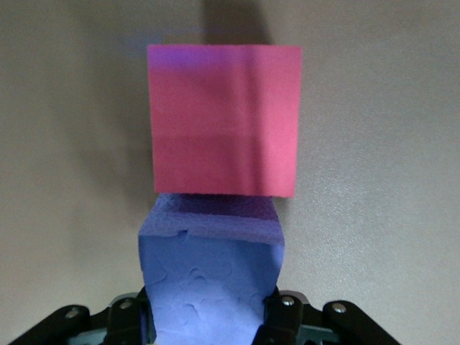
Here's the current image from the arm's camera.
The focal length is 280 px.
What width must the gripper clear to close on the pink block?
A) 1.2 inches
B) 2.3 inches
B
